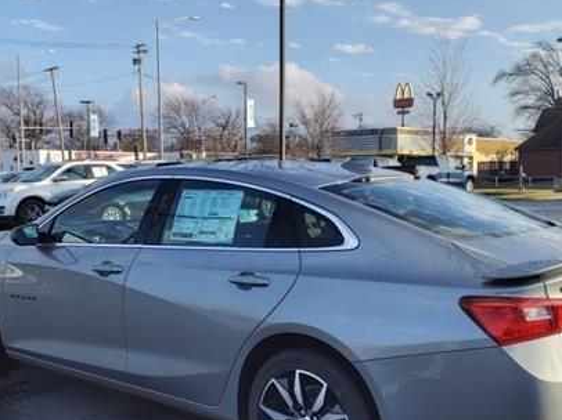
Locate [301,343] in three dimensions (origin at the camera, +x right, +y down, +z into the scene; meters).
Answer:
(0.09, 0.63, 3.29)

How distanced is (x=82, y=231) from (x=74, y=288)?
0.42 metres

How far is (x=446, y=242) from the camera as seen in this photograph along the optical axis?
317 cm

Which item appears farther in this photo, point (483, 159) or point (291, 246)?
point (483, 159)

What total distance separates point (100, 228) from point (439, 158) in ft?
94.0

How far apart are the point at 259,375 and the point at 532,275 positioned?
139cm

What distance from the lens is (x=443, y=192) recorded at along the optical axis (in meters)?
4.18

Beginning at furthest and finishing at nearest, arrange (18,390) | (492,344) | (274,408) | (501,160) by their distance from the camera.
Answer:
(501,160) > (18,390) > (274,408) > (492,344)

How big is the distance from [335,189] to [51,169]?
1731 cm

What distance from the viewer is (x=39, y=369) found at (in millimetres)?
5478

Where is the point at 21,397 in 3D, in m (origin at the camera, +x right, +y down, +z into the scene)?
(-1.81, 1.31, 4.91)

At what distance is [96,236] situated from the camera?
14.8 feet

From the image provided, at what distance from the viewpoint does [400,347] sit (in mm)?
2951

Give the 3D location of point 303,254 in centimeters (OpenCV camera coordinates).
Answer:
(11, 22, 340)

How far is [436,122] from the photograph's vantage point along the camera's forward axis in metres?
42.6

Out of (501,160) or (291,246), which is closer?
(291,246)

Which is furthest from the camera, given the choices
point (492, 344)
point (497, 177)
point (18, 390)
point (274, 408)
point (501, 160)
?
point (501, 160)

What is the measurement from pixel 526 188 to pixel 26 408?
4207cm

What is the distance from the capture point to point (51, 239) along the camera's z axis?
469 cm

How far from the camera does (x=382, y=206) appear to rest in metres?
3.54

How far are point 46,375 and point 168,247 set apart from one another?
83.4 inches

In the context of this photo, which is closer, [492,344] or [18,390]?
[492,344]

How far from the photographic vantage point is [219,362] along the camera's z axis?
11.8ft
